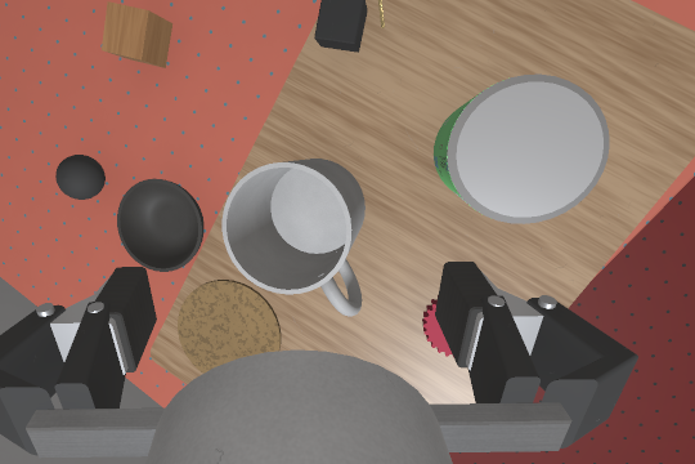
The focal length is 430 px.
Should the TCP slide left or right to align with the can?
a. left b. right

b.

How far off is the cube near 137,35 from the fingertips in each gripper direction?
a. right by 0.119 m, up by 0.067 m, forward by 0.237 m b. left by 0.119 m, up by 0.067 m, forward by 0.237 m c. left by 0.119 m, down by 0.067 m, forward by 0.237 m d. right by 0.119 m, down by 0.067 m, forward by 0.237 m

b.

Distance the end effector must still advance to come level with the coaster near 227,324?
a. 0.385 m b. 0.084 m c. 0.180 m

c.

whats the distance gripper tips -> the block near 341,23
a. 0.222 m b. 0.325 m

a.

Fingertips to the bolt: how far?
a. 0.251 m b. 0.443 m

a.

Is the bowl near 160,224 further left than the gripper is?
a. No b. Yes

b.

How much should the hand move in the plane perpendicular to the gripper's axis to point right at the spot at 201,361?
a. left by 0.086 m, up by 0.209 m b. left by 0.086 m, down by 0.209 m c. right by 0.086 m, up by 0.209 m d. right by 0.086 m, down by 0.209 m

b.

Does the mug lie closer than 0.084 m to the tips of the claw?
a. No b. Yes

a.

